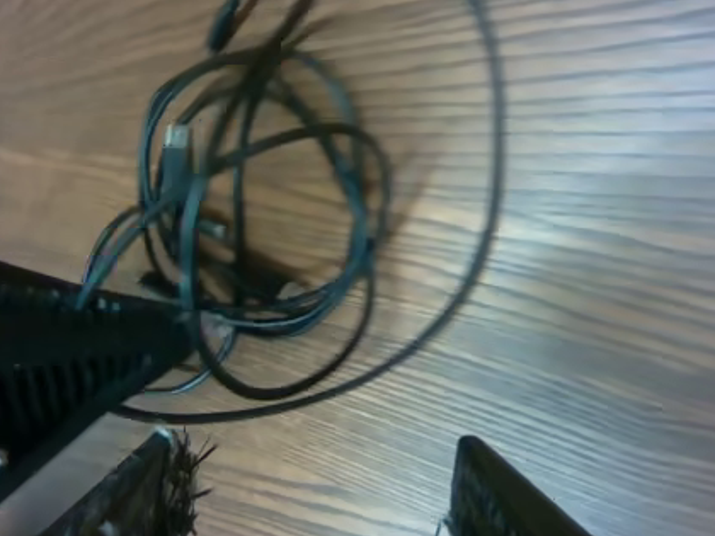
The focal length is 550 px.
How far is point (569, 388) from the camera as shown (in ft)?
0.830

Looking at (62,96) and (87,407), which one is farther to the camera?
(62,96)

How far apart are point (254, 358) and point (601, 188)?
207mm

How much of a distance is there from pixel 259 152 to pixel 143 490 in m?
0.260

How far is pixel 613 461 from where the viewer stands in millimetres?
248

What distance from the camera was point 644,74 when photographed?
228mm

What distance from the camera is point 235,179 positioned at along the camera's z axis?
321 mm

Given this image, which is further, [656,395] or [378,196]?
[378,196]

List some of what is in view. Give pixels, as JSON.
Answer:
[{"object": "cables", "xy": [268, 227]}]

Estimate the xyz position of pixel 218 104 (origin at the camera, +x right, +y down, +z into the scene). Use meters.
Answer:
(-0.082, -0.097, 0.321)

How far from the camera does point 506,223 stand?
0.258m

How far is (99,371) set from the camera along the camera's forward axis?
0.555ft

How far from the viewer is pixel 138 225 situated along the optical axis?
0.340 m

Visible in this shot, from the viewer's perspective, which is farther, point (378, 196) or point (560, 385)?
point (378, 196)

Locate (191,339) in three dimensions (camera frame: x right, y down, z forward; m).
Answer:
(-0.057, 0.024, 0.186)

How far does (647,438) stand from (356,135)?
0.634 ft

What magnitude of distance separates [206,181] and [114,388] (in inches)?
6.56

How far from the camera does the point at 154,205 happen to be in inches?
13.42
